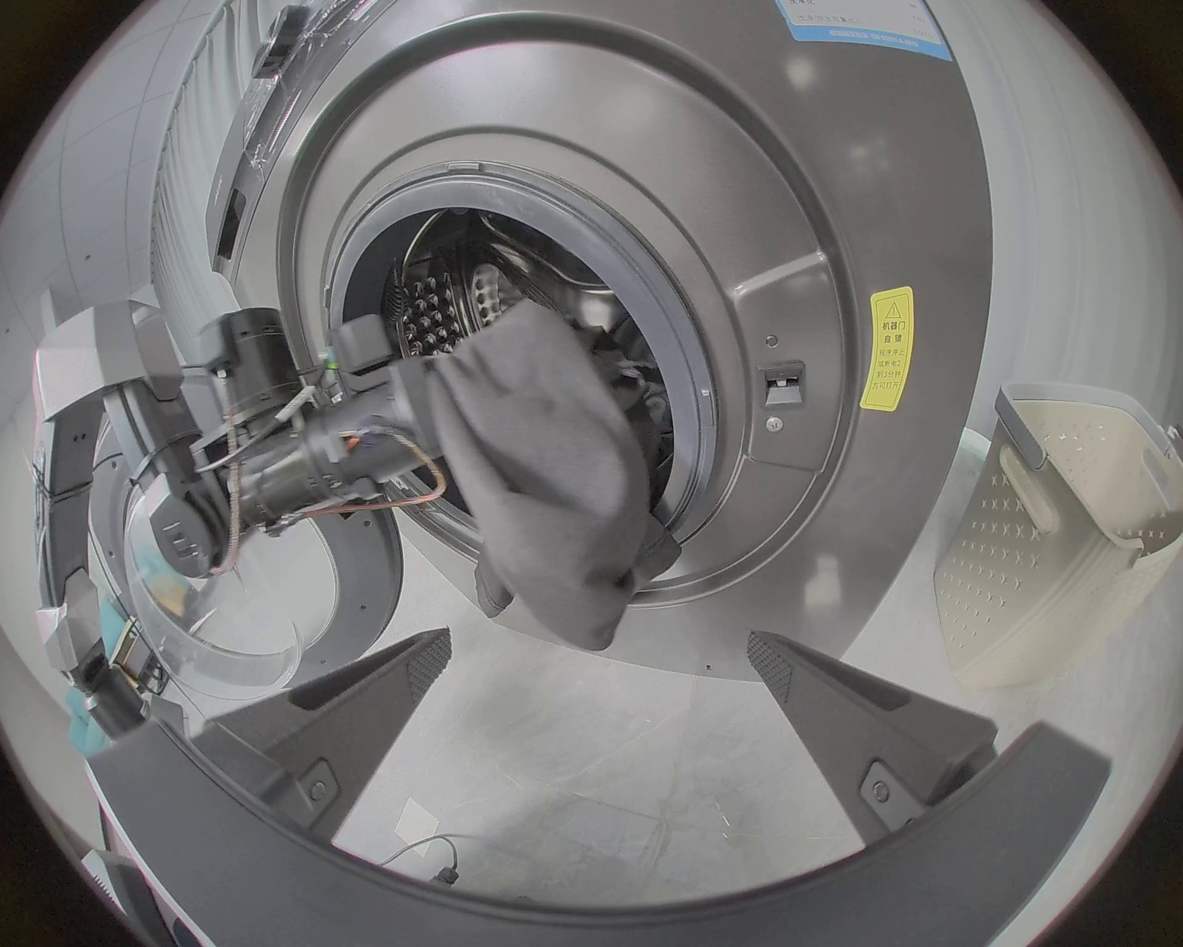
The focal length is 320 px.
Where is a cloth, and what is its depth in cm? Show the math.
Position in the image: (540, 445)
Opposite edges: (467, 502), (642, 452)
Size in pixels = sqrt((642 - 467)^2 + (502 - 452)^2) = 182 px
Real size: about 8.2 cm
Depth = focal length * real size / size in pixels = 320 * 8.2 / 182 = 14.4 cm
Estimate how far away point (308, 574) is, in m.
0.29
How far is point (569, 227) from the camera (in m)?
0.12
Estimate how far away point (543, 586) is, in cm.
12.6
